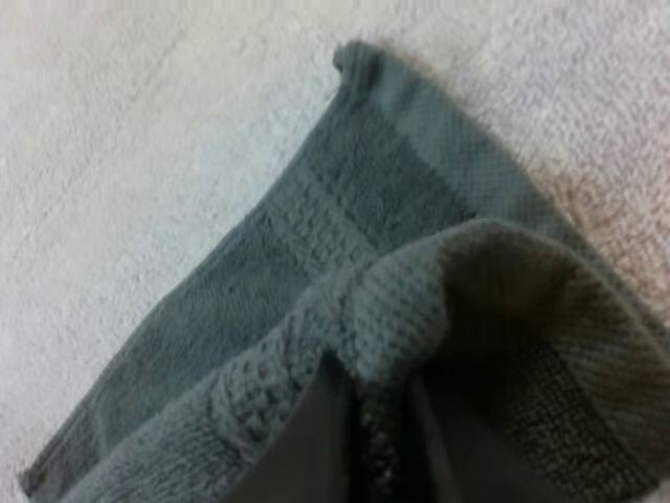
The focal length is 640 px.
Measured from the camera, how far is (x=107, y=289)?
278 millimetres

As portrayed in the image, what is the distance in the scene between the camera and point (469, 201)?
0.133 metres

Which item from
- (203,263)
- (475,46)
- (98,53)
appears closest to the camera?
(475,46)

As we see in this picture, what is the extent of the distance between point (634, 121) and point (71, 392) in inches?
9.97

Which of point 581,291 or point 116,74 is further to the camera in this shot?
point 116,74

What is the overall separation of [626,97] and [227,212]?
14.0cm

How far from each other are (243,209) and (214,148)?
0.029 metres

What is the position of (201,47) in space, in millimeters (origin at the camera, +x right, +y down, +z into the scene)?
(-55, -83, 250)

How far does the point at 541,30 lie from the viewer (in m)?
0.171

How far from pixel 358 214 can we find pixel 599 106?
68mm

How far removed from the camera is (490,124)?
0.171 meters

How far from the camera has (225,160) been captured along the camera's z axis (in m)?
0.239

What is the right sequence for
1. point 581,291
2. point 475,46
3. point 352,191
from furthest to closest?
point 475,46
point 352,191
point 581,291

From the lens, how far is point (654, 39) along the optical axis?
15.5cm

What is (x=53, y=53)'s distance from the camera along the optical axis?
31.2 centimetres

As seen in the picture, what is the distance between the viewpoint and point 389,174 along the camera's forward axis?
145 mm

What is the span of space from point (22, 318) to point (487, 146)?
26.1 centimetres

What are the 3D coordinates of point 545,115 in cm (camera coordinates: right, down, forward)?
(5.4, -3.8, 16.9)

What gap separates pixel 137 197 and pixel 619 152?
0.190 metres

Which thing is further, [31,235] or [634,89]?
[31,235]

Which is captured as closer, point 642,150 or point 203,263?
point 642,150

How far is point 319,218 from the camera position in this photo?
0.156 m

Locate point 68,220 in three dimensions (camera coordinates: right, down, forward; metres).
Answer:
(-0.127, -0.019, 0.299)
